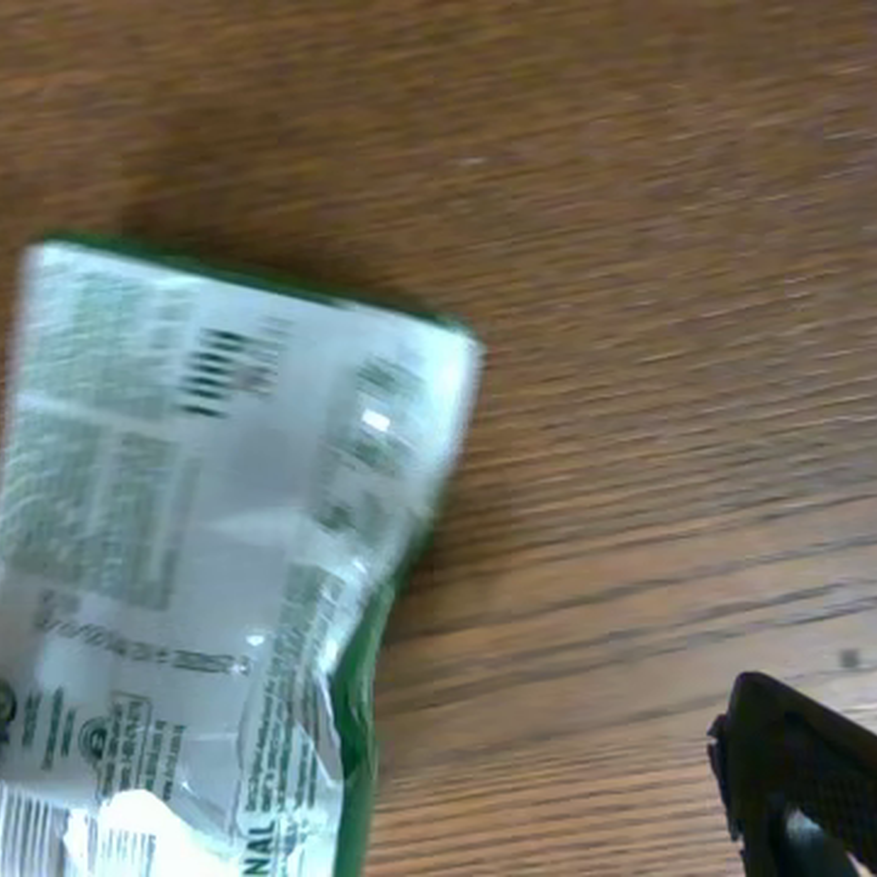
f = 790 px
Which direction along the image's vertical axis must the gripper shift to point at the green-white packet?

Up.

